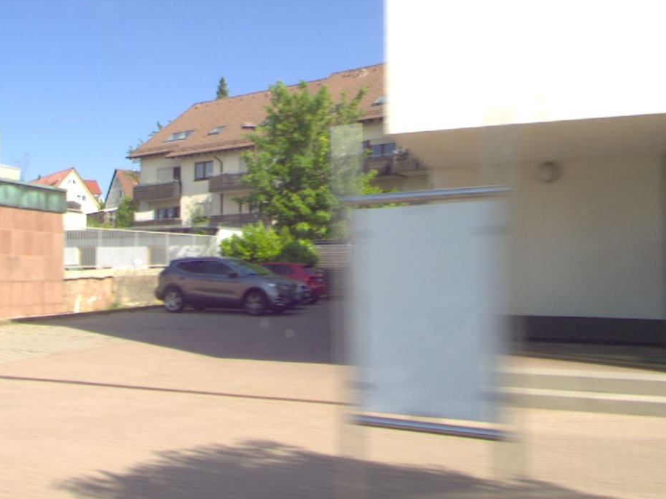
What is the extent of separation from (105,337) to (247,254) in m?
14.6

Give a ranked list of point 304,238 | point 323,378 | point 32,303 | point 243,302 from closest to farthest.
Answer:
point 323,378 < point 32,303 < point 243,302 < point 304,238

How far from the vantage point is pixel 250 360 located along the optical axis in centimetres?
1041

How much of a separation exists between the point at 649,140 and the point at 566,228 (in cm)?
191

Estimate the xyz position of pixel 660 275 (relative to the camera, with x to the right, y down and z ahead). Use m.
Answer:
(4.25, 0.32, 9.97)

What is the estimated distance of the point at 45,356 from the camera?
407 inches

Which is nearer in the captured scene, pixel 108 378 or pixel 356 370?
pixel 108 378

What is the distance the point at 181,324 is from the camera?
16.8 m

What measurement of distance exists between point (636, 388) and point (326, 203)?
24.7m

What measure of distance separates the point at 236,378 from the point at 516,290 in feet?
21.4

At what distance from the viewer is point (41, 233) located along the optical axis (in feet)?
58.5

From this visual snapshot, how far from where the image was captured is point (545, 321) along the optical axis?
33.8ft

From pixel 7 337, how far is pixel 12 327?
7.45ft

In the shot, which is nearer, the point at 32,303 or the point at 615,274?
the point at 615,274

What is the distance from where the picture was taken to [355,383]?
8.50m

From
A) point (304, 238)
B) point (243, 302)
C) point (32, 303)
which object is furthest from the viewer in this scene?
point (304, 238)

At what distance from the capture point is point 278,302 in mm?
19353

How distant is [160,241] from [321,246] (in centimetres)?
669

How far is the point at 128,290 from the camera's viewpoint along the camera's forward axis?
21.8 m

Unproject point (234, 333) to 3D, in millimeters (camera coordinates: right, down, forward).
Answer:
(-2094, 1690, 14639)

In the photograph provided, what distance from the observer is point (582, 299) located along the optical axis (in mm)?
10198

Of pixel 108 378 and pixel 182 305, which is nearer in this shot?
pixel 108 378

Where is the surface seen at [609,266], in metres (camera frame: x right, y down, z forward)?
(3.68, 0.22, 10.13)
